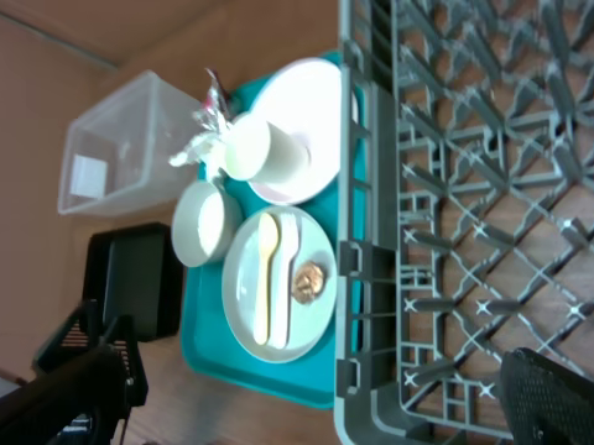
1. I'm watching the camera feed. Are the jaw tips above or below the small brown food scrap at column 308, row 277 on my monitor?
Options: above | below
below
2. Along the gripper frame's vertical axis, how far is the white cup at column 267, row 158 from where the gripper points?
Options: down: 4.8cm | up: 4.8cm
down: 4.8cm
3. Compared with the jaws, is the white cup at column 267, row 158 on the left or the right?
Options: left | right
left
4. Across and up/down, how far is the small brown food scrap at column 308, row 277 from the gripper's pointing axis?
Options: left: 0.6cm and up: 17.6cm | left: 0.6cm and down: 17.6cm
left: 0.6cm and down: 17.6cm
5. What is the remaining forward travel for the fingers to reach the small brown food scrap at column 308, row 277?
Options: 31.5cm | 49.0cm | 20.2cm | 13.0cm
31.5cm
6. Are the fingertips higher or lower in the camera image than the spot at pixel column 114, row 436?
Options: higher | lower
higher
